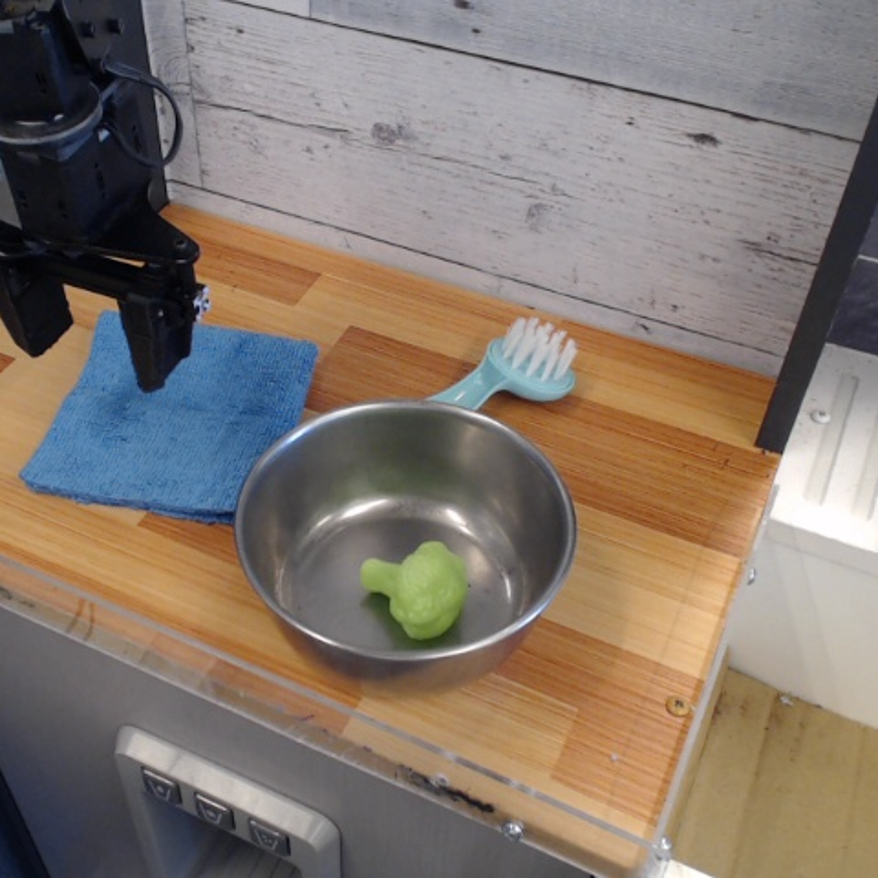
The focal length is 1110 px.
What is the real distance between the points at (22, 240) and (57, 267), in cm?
2.2
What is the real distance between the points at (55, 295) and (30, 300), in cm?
1.6
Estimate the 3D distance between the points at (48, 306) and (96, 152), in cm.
8.8
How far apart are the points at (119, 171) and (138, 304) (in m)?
0.048
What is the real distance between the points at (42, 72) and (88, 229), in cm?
5.9
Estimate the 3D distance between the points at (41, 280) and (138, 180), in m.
0.064
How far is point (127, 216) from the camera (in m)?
0.399
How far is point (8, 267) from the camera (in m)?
0.415
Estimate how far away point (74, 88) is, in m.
0.358
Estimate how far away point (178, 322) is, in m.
0.428
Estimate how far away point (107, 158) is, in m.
0.385
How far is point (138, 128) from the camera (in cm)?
39.7
